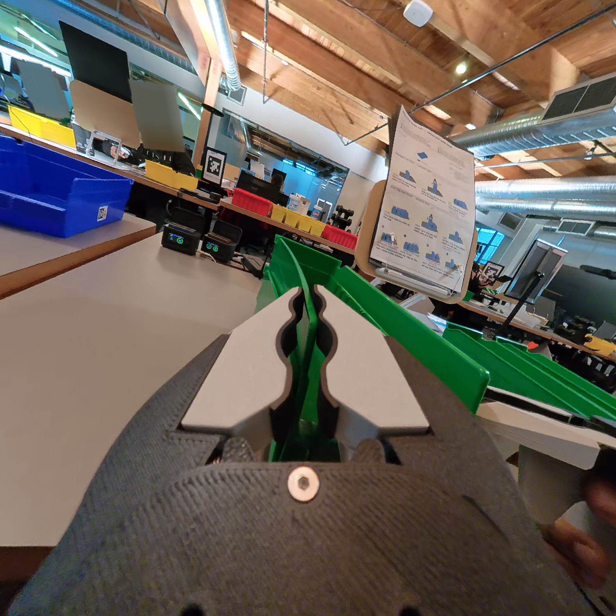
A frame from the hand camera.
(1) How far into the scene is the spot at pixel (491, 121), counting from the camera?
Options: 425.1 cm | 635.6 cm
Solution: 425.1 cm
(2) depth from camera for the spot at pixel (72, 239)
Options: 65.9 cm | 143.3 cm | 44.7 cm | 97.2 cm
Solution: 44.7 cm
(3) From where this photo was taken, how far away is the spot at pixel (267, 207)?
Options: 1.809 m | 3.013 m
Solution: 1.809 m
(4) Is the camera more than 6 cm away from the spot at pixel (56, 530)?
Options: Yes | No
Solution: Yes
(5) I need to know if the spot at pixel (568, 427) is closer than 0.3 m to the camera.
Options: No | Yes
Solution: Yes
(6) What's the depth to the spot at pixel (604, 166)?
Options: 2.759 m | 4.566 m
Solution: 4.566 m
